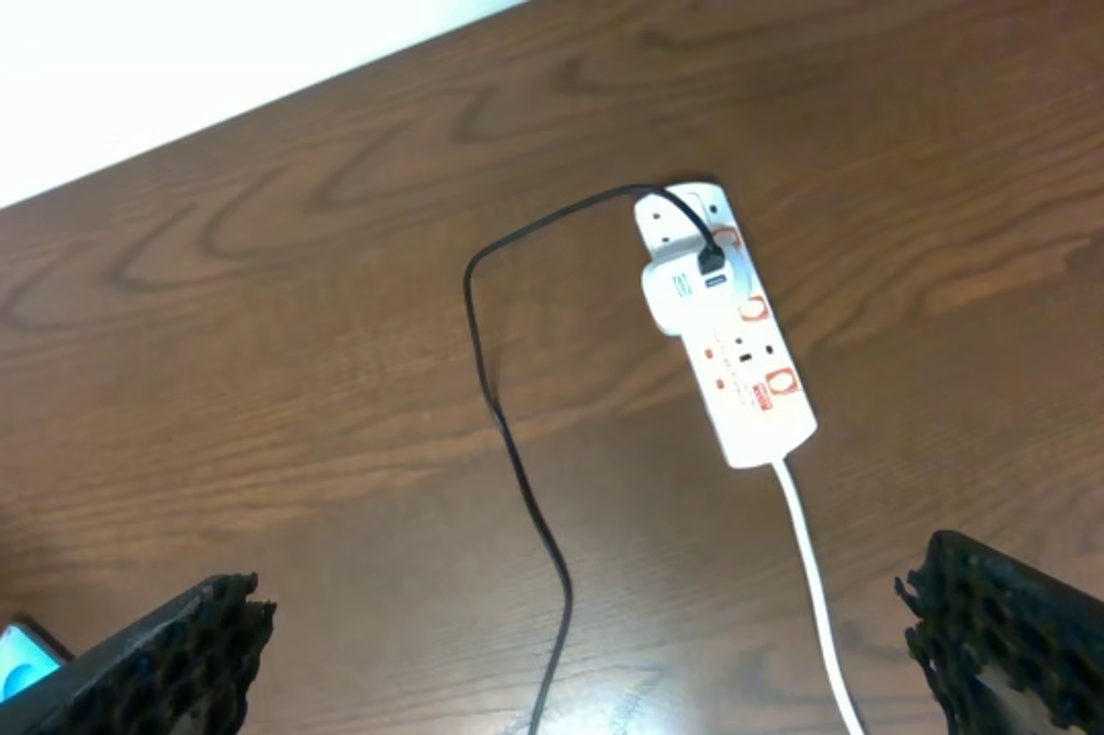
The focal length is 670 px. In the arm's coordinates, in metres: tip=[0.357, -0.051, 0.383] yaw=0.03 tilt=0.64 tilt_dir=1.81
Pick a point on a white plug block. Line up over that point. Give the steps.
White plug block: pixel (709, 310)
Spot straight below the gripper: (644, 519)
Error right in the picture: about 0.047 m
Error up in the picture: about 0.137 m
Picture right, in the arm's axes = (cos(yaw), sin(yaw)) = (cos(0.03), sin(0.03)) = (1.000, 0.030)
Picture up, in the arm's axes = (-sin(yaw), cos(yaw)) = (-0.030, 1.000)
Move = error right * picture right + error up * picture up = 0.047 * (1.000, 0.030) + 0.137 * (-0.030, 1.000) = (0.043, 0.138) m
New position = tip + move = (0.357, -0.051) + (0.043, 0.138) = (0.400, 0.087) m
Distance to move = sqrt(0.043^2 + 0.138^2) = 0.145 m
Lined up already (within 0.02 m)? 0.145 >= 0.02, so no
